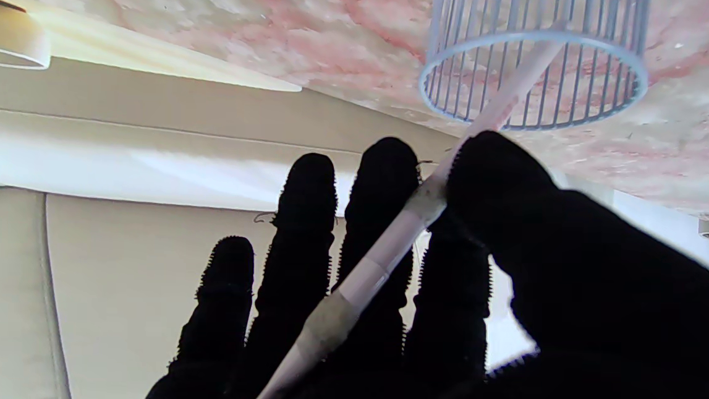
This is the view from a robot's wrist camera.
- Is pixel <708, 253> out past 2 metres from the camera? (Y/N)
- N.
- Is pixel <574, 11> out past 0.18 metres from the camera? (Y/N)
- N.
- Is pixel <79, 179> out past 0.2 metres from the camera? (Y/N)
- Y.
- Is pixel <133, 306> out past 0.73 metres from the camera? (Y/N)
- N.
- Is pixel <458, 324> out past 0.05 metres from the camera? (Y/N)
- Y.
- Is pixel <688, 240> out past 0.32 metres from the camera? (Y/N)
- Y.
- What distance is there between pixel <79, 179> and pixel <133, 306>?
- Approximately 0.134 metres.
